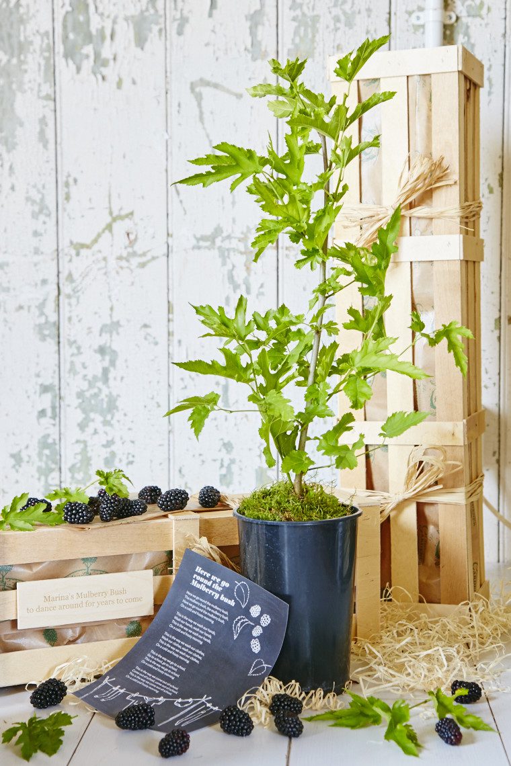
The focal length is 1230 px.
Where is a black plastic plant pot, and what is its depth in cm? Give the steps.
Position in the image: (306, 591)
Opposite edges: (291, 523), (329, 691)
Size in the image = √((329 - 291)² + (691 - 523)²) = 172 px
True size ≈ 16.6 cm
Depth = focal length × true size / size in the image = 1230 × 16.6 / 172 = 118.7 cm
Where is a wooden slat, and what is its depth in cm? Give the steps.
Position in the image: (405, 340)
Opposite edges: (393, 80), (412, 597)
Size in the image = √((412 - 393)² + (597 - 80)²) = 517 px
True size ≈ 58.0 cm
Depth = focal length × true size / size in the image = 1230 × 58.0 / 517 = 138.0 cm
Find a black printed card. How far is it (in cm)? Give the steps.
Position in the image: (197, 650)
Opposite edges: (111, 715), (267, 591)
Size in the image = √((267 - 111)² + (715 - 591)²) = 199 px
True size ≈ 19.2 cm
Depth = focal length × true size / size in the image = 1230 × 19.2 / 199 = 118.7 cm
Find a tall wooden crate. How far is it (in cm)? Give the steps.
Position in the image: (434, 275)
Opposite edges: (415, 50), (441, 601)
Size in the image = √((441 - 415)² + (601 - 50)²) = 552 px
True size ≈ 61.6 cm
Depth = focal length × true size / size in the image = 1230 × 61.6 / 552 = 137.3 cm
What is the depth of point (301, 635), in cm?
117.4
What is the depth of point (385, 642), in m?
1.29
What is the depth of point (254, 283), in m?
1.68
